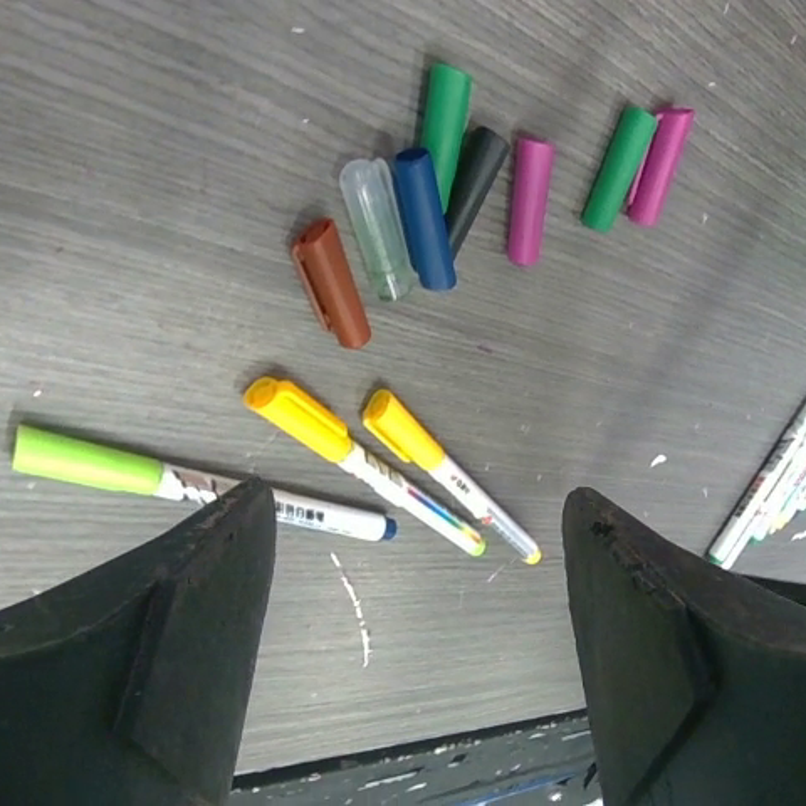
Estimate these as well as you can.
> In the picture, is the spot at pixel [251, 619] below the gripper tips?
Yes.
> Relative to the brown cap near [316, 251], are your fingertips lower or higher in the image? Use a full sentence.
The fingertips are lower in the image.
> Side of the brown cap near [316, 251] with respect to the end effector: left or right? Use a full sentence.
Relative to my fingers, the brown cap near [316, 251] is on my left.
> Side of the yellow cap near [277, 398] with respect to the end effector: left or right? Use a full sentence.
Relative to my fingers, the yellow cap near [277, 398] is on my left.
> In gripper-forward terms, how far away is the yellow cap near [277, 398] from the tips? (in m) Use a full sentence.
In the gripper's forward direction, the gap from the tips to the yellow cap near [277, 398] measures 0.062 metres.
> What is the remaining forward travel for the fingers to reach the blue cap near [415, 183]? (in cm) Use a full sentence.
The blue cap near [415, 183] lies ahead of the gripper tips, along the gripper axis, by 9.4 centimetres.
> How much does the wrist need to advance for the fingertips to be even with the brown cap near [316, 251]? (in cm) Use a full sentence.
The forward distance from the fingertips along the gripper's axis to the brown cap near [316, 251] is 8.1 centimetres.
